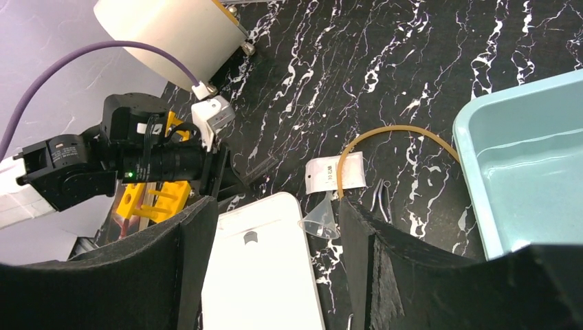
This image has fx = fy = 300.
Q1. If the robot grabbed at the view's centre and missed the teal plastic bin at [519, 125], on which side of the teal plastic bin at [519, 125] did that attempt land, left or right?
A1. left

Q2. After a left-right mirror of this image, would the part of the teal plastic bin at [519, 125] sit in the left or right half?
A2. left

